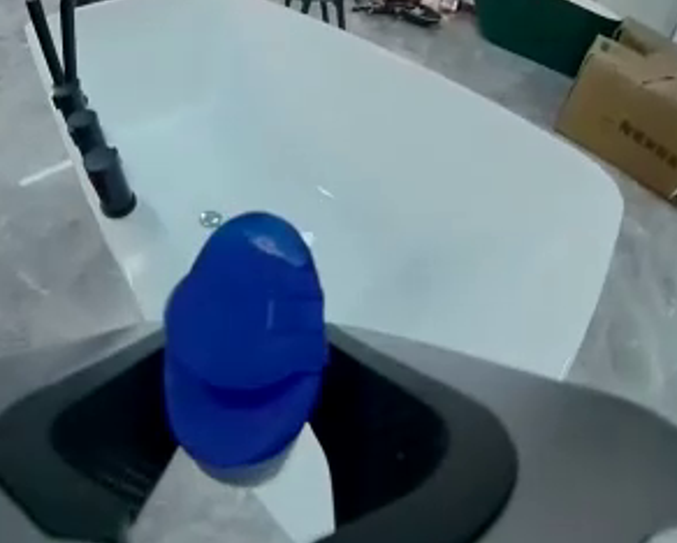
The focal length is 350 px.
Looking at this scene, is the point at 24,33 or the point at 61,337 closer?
the point at 61,337

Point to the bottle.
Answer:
(244,323)

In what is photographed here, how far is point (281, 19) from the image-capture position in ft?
2.891

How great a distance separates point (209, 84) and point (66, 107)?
96.0 centimetres

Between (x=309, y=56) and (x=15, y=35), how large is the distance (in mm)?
2836

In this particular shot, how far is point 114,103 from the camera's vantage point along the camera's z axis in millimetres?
1004

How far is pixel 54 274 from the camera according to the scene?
2.939 feet

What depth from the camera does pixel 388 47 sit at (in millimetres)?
2095

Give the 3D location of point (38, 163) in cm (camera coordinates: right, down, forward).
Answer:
(-125.3, -37.5, 108.1)

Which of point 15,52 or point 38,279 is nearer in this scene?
point 38,279

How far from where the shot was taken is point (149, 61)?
0.990m

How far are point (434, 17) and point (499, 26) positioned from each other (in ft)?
1.772

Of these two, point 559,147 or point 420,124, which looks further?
point 420,124

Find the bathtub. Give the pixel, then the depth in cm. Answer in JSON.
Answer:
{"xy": [434, 198], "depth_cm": 86.4}

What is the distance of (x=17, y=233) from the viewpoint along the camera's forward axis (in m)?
0.919

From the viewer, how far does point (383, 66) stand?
2.577 feet

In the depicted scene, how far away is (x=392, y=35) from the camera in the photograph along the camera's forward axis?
87.75 inches

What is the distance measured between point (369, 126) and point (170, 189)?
0.657 metres

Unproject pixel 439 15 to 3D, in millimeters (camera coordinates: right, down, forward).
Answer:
(968, -2048, 2439)
